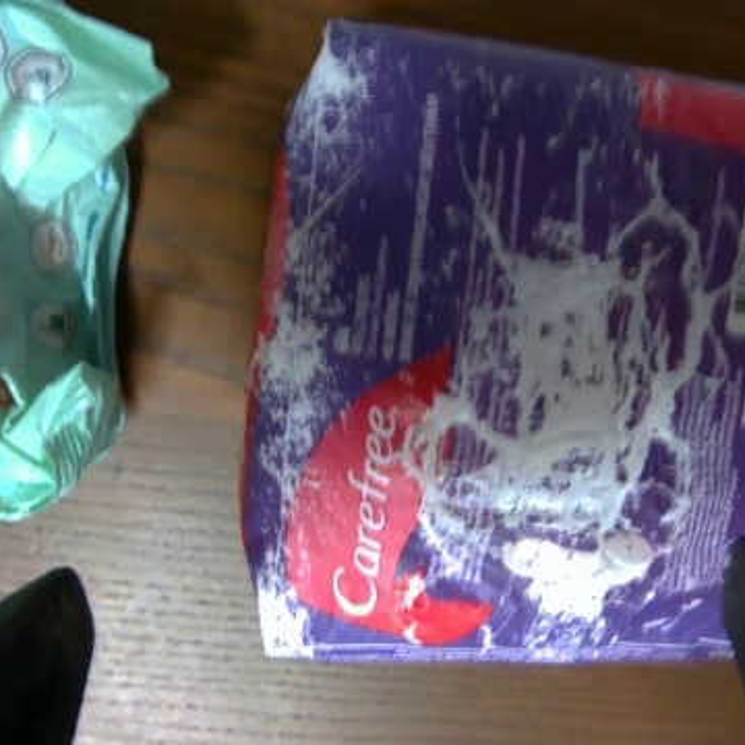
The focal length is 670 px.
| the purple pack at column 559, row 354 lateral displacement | right: 3.2 cm |
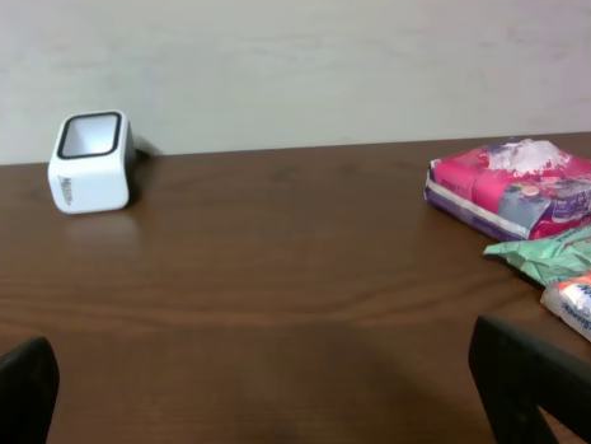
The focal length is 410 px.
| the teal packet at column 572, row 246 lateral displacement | right: 25.4 cm |
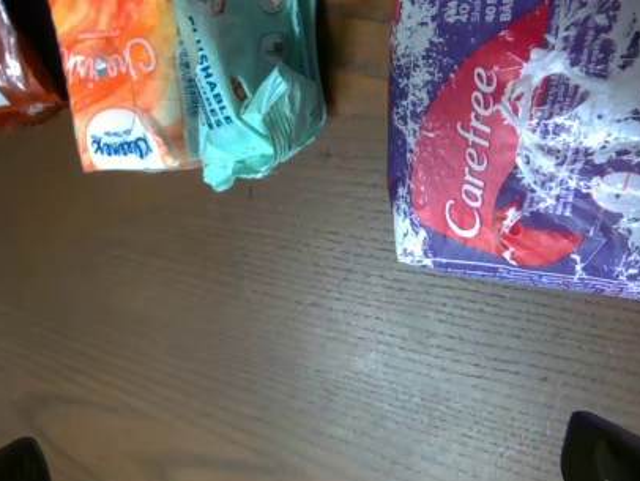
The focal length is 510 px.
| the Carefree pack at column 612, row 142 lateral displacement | right: 6.9 cm |
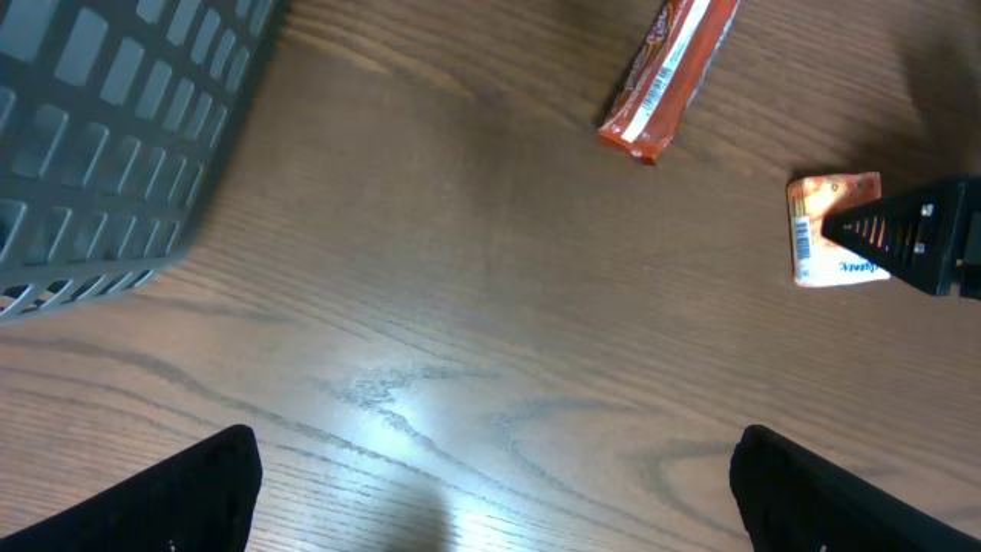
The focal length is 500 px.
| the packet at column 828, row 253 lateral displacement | right: 23.0 cm |
